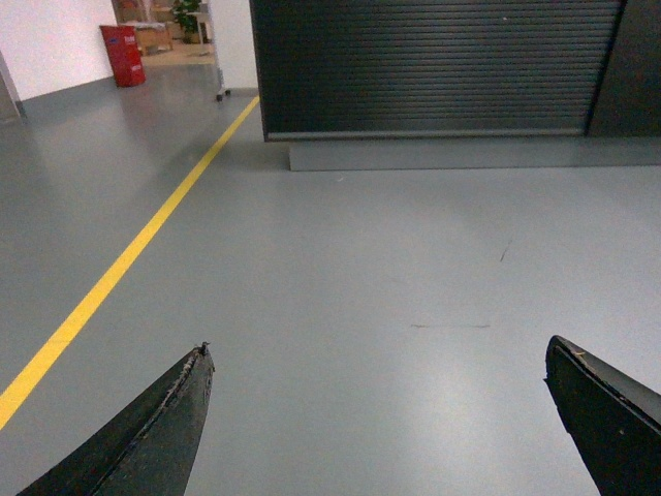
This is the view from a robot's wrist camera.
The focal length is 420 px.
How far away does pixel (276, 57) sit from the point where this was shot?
1.53 m.
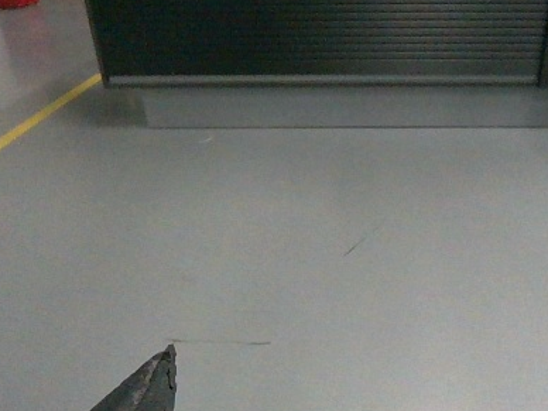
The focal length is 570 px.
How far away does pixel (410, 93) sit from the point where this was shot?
1.74 m.
